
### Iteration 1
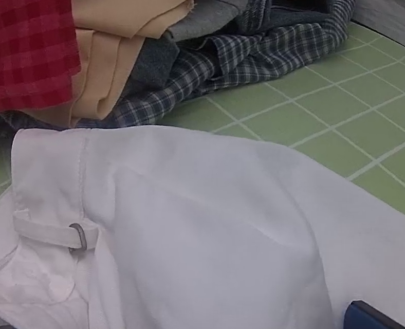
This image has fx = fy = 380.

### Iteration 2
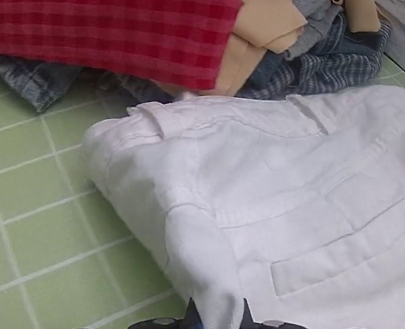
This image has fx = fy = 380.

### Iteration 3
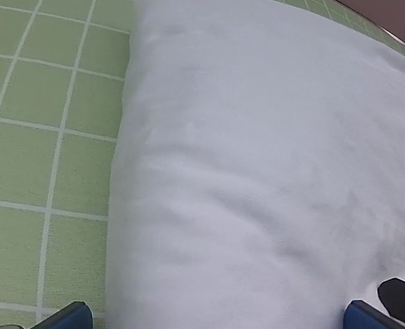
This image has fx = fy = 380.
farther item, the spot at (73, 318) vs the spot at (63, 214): the spot at (63, 214)
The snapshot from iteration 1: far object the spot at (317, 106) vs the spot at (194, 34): the spot at (317, 106)
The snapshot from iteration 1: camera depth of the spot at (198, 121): 248 mm
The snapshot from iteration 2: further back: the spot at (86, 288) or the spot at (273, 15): the spot at (273, 15)
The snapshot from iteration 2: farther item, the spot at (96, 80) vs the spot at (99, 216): the spot at (96, 80)
